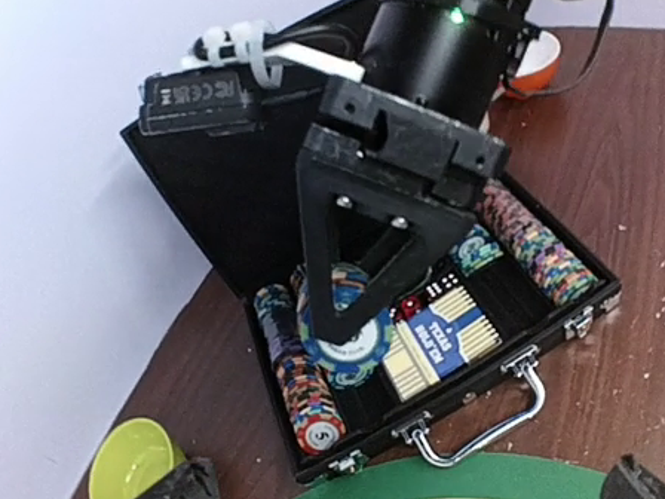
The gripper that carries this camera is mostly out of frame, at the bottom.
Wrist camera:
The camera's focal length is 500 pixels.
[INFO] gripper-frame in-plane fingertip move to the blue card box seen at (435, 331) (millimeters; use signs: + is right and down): [+19, +149]
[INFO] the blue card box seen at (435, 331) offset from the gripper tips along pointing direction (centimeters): 26.8
